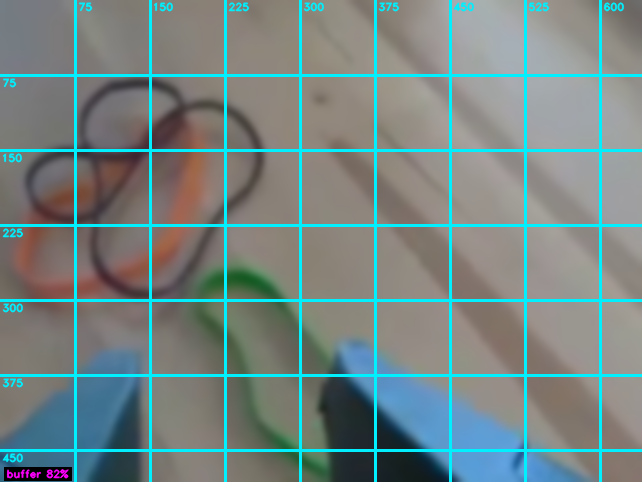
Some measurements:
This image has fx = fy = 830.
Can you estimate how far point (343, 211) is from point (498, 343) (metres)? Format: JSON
{"result_m": 0.057}
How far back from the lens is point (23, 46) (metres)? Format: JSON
{"result_m": 0.268}
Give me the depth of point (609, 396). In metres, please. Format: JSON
{"result_m": 0.232}
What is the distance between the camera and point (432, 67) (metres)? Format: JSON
{"result_m": 0.286}
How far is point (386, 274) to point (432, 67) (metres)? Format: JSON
{"result_m": 0.083}
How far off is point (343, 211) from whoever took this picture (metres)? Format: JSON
{"result_m": 0.251}
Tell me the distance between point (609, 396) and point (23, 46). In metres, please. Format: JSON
{"result_m": 0.209}
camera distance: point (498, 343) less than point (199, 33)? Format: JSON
{"result": true}
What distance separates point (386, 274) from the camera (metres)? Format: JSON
{"result_m": 0.242}
